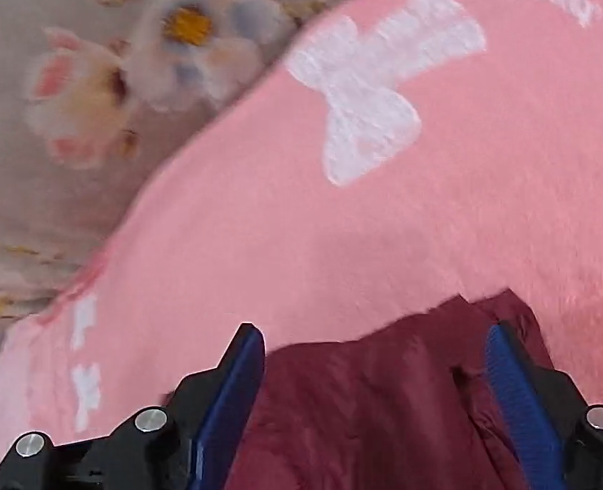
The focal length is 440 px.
Input: Range to pixel (x=43, y=343)? Answer in cm. Just the number.
Output: 74.4
Input: What's the distance to pixel (x=597, y=100) from the camera position? Answer in cm. Just the number.
Output: 26.0
Input: What is the distance between the camera and pixel (x=587, y=384)? Answer in cm. Just the number.
Output: 19.4
Input: Looking at this photo, what's the depth of pixel (x=569, y=159)? Answer in cm. Just the number.
Output: 26.0
Input: Range to pixel (x=67, y=464)? Answer in cm. Just the number.
Output: 7.3
Input: Let me know the depth of pixel (x=158, y=264). Answer in cm. Just the number.
Output: 58.3
